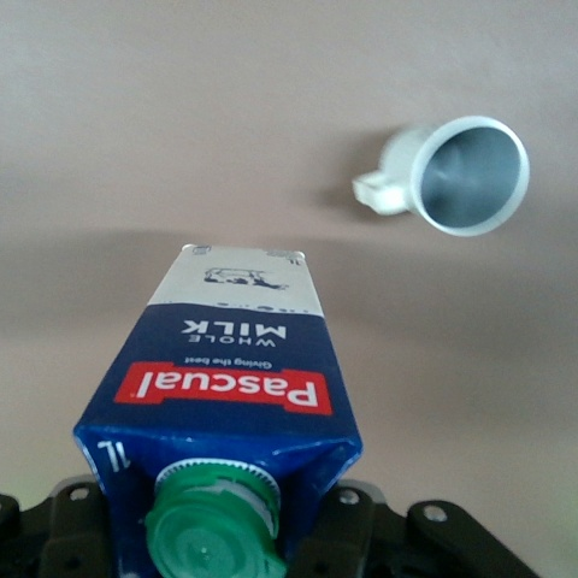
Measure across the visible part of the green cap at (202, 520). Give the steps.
Actual size ≈ 3.1 cm
Edge pixels: (145, 520), (278, 520)
Size in pixels = 278 - 145 = 133 px
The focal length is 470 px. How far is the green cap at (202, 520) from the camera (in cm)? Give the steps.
Distance = focal length · actual size / size in pixels = 470 · 3.1 / 133 = 11.0 cm
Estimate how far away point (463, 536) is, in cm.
10.0
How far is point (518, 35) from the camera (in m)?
0.392
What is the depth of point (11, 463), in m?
0.525
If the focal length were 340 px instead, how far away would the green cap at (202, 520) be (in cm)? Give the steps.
Distance = focal length · actual size / size in pixels = 340 · 3.1 / 133 = 7.9 cm
